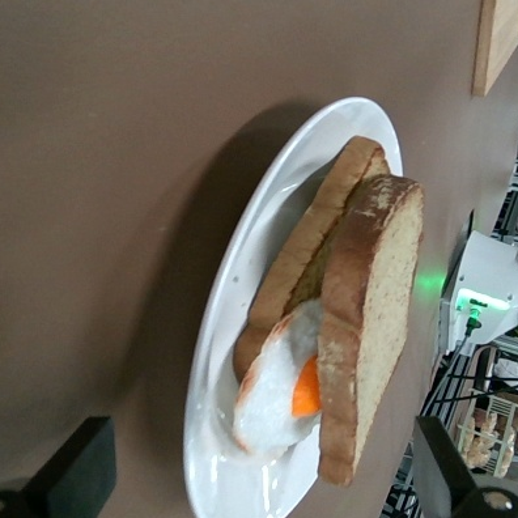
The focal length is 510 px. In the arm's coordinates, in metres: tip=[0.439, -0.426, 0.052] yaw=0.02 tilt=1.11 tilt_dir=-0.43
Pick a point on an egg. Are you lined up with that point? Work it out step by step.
Egg: at (276, 406)
Going straight down, the gripper lands at: (138, 371)
Error right in the image ≈ 0.050 m
Error up in the image ≈ -0.052 m
Image right, in the arm's axes = (cos(yaw), sin(yaw)) = (cos(0.02), sin(0.02)) = (1.000, 0.020)
Image up, in the arm's axes = (-sin(yaw), cos(yaw)) = (-0.020, 1.000)
Move = error right × image right + error up × image up = 0.050 × (1.000, 0.020) + (-0.052) × (-0.020, 1.000) = (0.051, -0.051) m
Target = tip + move = (0.439, -0.426) + (0.051, -0.051) = (0.490, -0.477) m
Length of the move = √(0.051² + (-0.051)²) = 0.072 m
Lined up (within 0.02 m)? 0.072 ≥ 0.02, so no
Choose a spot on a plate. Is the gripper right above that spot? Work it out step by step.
Plate: at (242, 495)
Going straight down, the gripper lands at: (138, 371)
Error right in the image ≈ 0.025 m
Error up in the image ≈ -0.091 m
Image right, in the arm's axes = (cos(yaw), sin(yaw)) = (cos(0.02), sin(0.02)) = (1.000, 0.020)
Image up, in the arm's axes = (-sin(yaw), cos(yaw)) = (-0.020, 1.000)
Move = error right × image right + error up × image up = 0.025 × (1.000, 0.020) + (-0.091) × (-0.020, 1.000) = (0.027, -0.090) m
Target = tip + move = (0.439, -0.426) + (0.027, -0.090) = (0.466, -0.516) m
Length of the move = √(0.027² + (-0.090)²) = 0.094 m
Lined up (within 0.02 m)? 0.094 ≥ 0.02, so no
